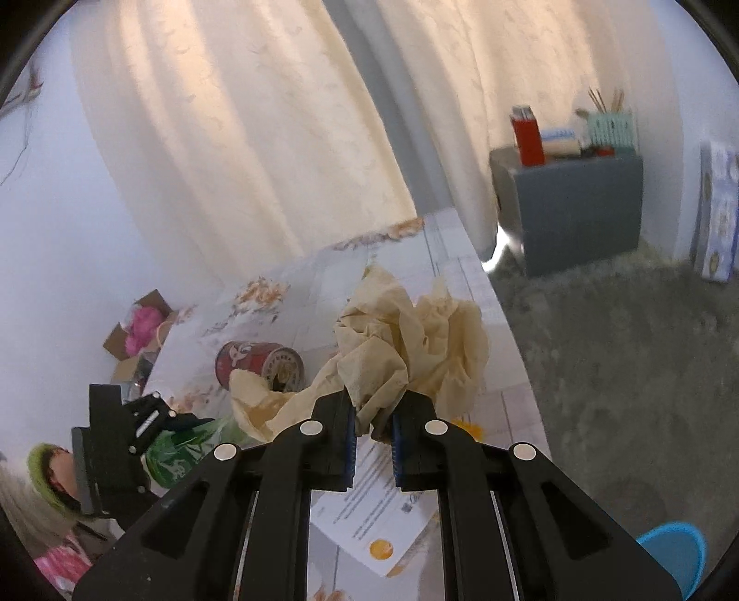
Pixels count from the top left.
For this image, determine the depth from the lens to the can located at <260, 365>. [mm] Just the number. 267
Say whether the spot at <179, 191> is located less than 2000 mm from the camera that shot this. yep
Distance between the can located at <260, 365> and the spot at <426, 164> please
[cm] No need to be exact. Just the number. 72
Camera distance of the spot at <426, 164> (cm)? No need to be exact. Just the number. 74
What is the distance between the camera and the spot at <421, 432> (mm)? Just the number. 77
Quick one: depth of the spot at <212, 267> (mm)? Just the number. 1044
